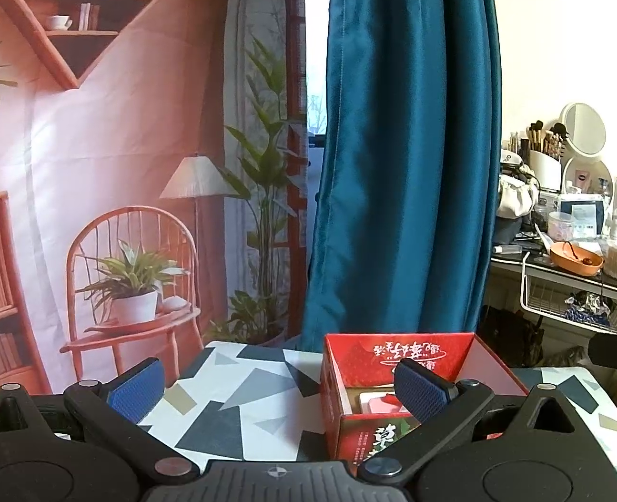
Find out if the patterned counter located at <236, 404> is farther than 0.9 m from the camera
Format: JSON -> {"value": false}
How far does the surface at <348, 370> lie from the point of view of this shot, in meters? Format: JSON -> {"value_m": 0.638}
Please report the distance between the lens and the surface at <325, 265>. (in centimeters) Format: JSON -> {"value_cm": 70.7}
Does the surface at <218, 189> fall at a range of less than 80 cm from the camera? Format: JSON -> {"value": false}
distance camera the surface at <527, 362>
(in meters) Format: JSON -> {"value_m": 0.990}
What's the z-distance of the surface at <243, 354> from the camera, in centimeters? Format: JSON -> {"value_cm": 77.6}
